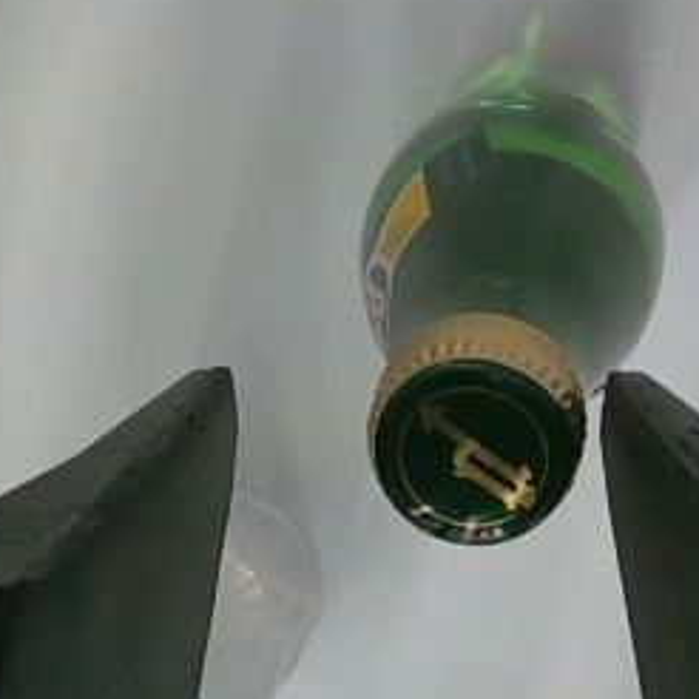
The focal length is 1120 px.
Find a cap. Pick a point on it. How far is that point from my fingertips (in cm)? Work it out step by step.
Where the fingertips would meet: pixel (415, 385), depth: about 14.9 cm
Cap: pixel (478, 421), depth: about 13.6 cm
Forward = object depth - fingertip depth = 13.6 - 14.9 = -1.3 cm
Right of the fingertips: about 0.8 cm
Down from the fingertips: about 0.3 cm
Distance = sqrt(forward^2 + right^2 + down^2) = sqrt((-1.3)^2 + 0.8^2 + 0.3^2) = 1.6 cm
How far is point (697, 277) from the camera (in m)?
0.32
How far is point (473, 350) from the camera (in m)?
0.14
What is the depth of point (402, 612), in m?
0.35
